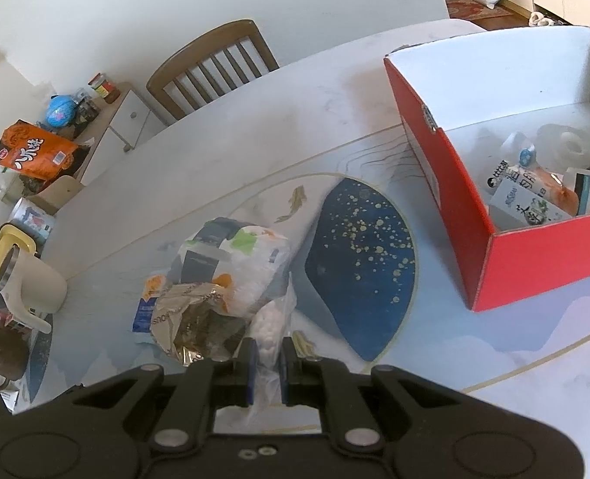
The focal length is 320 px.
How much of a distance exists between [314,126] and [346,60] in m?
0.186

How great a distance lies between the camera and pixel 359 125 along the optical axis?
0.388m

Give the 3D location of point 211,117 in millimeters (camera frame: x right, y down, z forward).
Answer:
(-168, -256, 625)

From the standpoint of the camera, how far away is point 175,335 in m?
0.271

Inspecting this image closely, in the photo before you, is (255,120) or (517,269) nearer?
(517,269)

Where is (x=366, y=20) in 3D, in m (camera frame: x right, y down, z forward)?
(0.281, -0.819, 0.984)

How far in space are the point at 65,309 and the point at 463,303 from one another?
0.610 meters

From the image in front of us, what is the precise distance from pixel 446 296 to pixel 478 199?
10.6 centimetres

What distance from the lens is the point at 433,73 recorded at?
26.1 cm

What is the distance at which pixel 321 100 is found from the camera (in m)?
0.460

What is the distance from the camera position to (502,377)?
0.571 ft

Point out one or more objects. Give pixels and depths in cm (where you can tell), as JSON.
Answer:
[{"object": "dark cup", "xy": [4, 355], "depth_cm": 35.0}, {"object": "red box", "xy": [545, 250]}, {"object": "cream kettle", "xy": [26, 277], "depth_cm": 40.2}]

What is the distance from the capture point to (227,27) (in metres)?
0.919

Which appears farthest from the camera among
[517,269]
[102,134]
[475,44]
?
[102,134]

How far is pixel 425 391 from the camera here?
0.073 m

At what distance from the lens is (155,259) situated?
44.2 cm

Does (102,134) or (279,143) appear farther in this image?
(102,134)

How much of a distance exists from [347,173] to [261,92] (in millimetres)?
307
